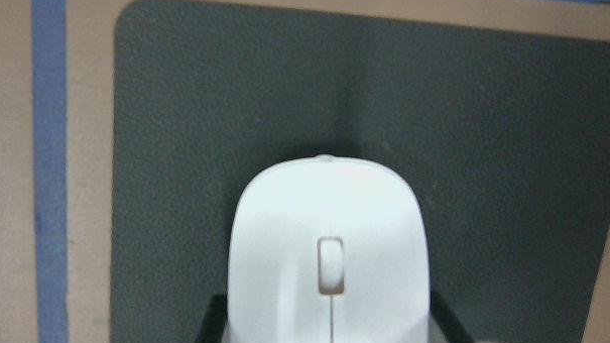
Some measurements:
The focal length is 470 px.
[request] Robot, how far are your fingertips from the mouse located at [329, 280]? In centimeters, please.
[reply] 3.4 centimeters.
